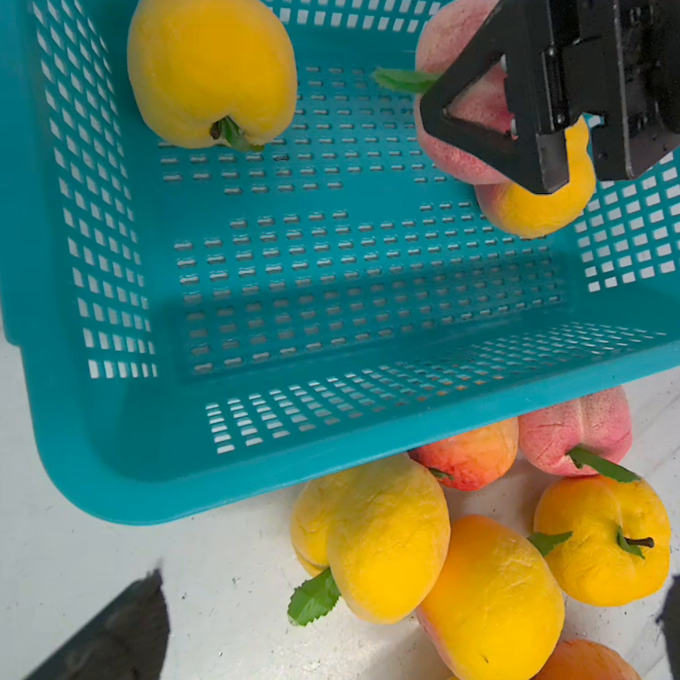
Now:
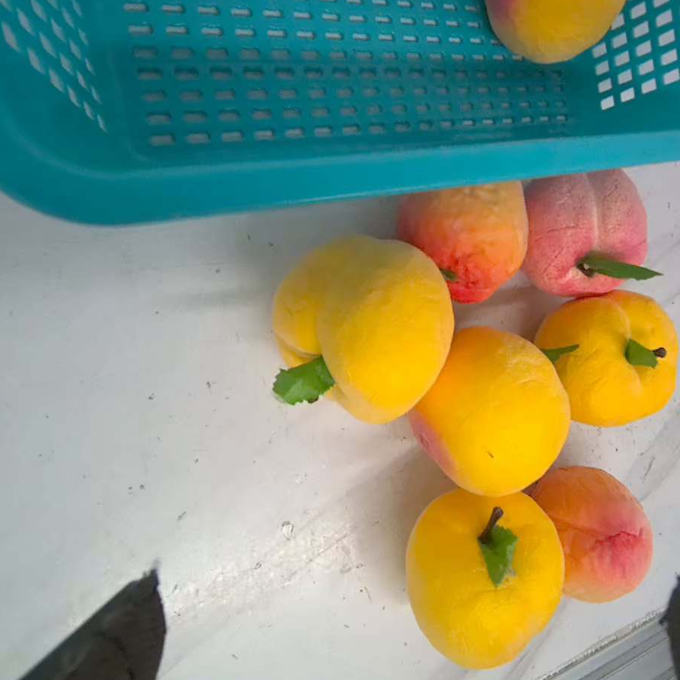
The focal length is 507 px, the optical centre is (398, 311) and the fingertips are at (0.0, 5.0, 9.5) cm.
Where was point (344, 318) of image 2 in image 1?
[350, 546]
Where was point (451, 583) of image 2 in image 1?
out of view
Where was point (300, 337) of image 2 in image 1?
[313, 553]
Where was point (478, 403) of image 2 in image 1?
[473, 607]
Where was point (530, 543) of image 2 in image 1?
out of view
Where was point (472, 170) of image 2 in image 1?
[465, 420]
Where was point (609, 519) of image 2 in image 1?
out of view
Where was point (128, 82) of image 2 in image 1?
[178, 325]
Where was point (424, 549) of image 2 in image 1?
out of view
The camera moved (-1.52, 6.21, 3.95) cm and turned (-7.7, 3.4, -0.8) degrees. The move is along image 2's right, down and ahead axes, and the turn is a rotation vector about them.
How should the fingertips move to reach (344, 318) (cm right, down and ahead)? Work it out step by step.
Match in image 1: (350, 546)
Lens distortion: small, but non-square pixels can throw off triangulation
Depth ≈ 19.0 cm
Right of the camera = (x - centre x) · depth / focal length = (344 - 398) · 19.0 / 507 = -2.0 cm
Down from the camera = (y - centre y) · depth / focal length = (318 - 311) · 19.0 / 507 = 0.3 cm
Offset = (right, down, depth) - fingertips = (-2.0, 0.3, 19.0) - (0.0, 5.0, 9.5) = (-2.0, -4.7, 9.5) cm
If I closed now, would that point be between the fingertips? no
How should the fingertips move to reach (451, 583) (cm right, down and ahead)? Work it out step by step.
Match in image 1: out of view, so can't triangulate
Depth ≈ 22.4 cm
Right of the camera ≈ 2.3 cm
Down from the camera ≈ 11.3 cm
Offset = (right, down, depth) - fingertips = (2.3, 11.3, 22.4) - (0.0, 5.0, 9.5) = (2.3, 6.3, 12.9) cm
If I closed now, would that point be between the fingertips? no
